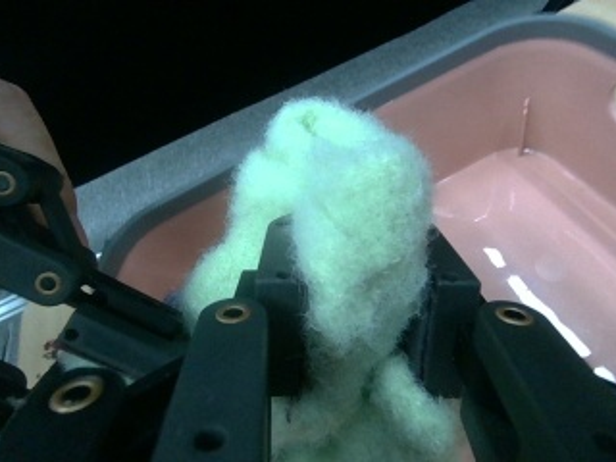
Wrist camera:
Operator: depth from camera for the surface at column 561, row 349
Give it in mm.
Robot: 62 mm.
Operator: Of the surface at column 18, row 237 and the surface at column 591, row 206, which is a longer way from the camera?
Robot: The surface at column 591, row 206.
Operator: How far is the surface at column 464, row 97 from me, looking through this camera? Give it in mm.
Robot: 234 mm.
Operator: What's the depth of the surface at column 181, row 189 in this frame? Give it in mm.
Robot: 217 mm.
